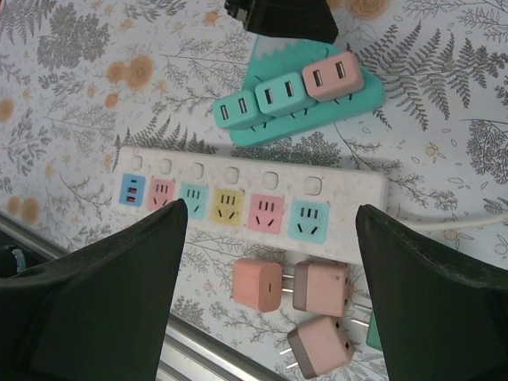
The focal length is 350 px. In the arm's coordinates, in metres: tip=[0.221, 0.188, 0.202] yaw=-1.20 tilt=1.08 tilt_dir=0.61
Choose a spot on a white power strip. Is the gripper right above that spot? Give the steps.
White power strip: pixel (344, 187)
Going straight down, the gripper lands at: (359, 217)
Gap right in the picture ≈ -0.005 m
Gap up in the picture ≈ 0.025 m
Picture right, in the arm's axes = (cos(yaw), sin(yaw)) = (cos(-1.20), sin(-1.20)) = (0.362, -0.932)
Picture up, in the arm's axes = (-sin(yaw), cos(yaw)) = (0.932, 0.362)
Move = gap right × picture right + gap up × picture up = -0.005 × (0.362, -0.932) + 0.025 × (0.932, 0.362) = (0.021, 0.014) m
Goal = tip + move = (0.221, 0.188) + (0.021, 0.014) = (0.242, 0.202) m
Length of the move = √(0.021² + 0.014²) = 0.025 m
Lined up (within 0.02 m)? 0.025 ≥ 0.02, so no
